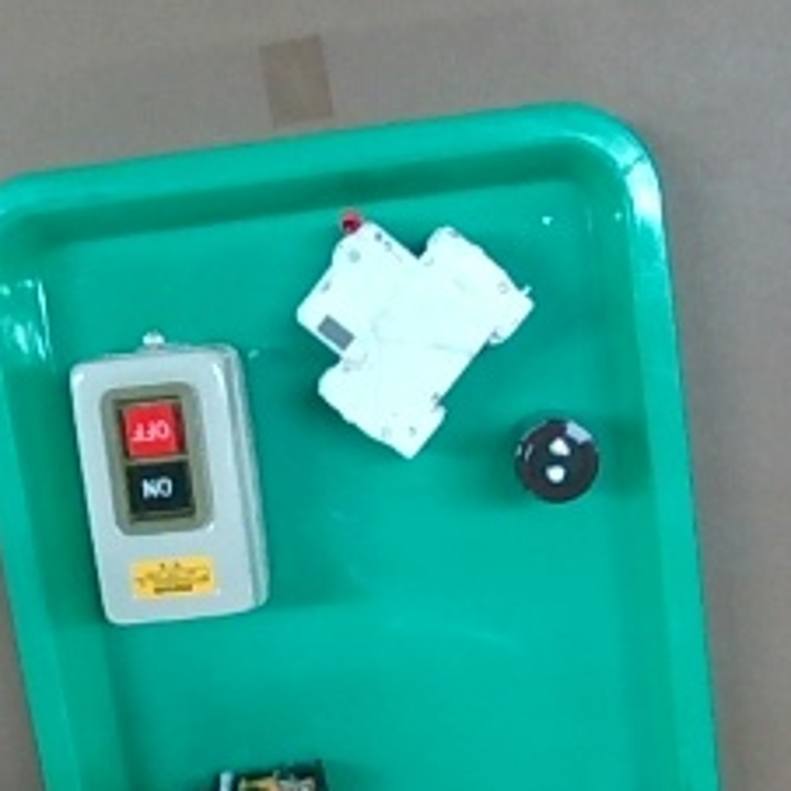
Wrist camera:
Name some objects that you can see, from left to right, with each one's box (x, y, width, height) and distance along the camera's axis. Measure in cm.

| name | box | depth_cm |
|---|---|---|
| white circuit breaker | [70, 340, 196, 283] | 48.6 |
| white circuit breaker | [298, 220, 234, 238] | 49.3 |
| black round button | [514, 416, 84, 88] | 48.6 |

